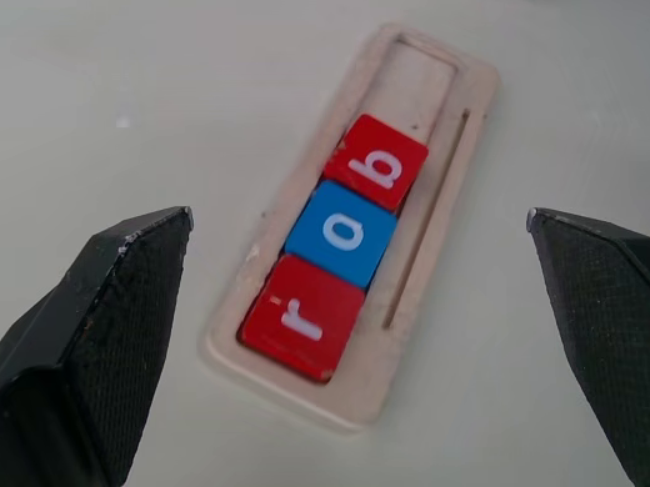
**width of the wooden tray located at (420, 86)? A rough figure will do.**
6 cm

**Guess how far the wooden tray located at (420, 86) is from the lens. A rough figure will do.**
22 cm

